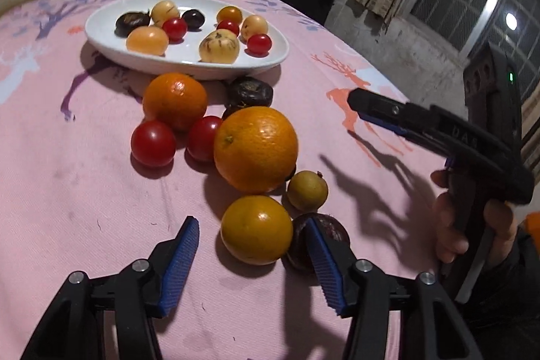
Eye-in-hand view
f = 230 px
Does the dark fruit at pixel (129, 21) have to shift right or left so it's in the horizontal middle of the photo?
A. left
B. right

B

To reach the white oval plate at pixel (102, 19), does the round yellow fruit at pixel (255, 231) need to go left or right, judging by the image?
A. left
B. right

A

is the round yellow fruit at pixel (255, 231) down or up from the dark fruit at pixel (129, 21) in the frame
A. up
B. down

B

Would carrying the round yellow fruit at pixel (255, 231) to the white oval plate at pixel (102, 19) move it farther from the camera or closer to the camera?
A. farther
B. closer

A

In the frame, which way do you look from the white oval plate at pixel (102, 19) to find the round yellow fruit at pixel (255, 231): down or up?
A. down
B. up

A

compared to the dark fruit at pixel (129, 21), is the round yellow fruit at pixel (255, 231) farther from or closer to the camera?
A. farther
B. closer

B

The gripper's maximum opening is 1.7 cm. Is the round yellow fruit at pixel (255, 231) narrow enough to go between the fingers?
A. No
B. Yes

A

